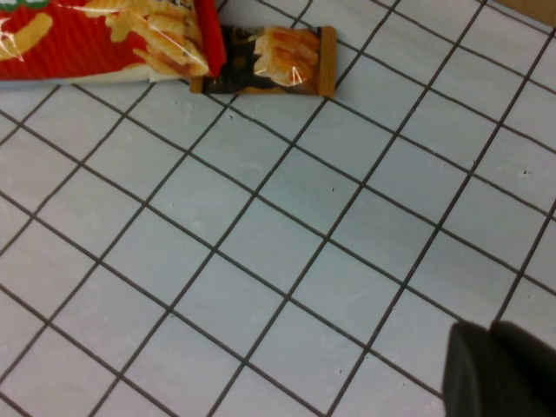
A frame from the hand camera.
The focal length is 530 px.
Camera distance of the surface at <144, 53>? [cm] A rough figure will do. 30cm
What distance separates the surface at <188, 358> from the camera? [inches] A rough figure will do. 10in
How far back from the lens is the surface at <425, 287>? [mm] 279mm
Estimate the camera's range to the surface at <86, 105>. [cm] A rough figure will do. 32cm
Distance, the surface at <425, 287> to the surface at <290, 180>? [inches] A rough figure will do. 4in
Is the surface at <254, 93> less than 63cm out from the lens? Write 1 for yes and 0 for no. 1
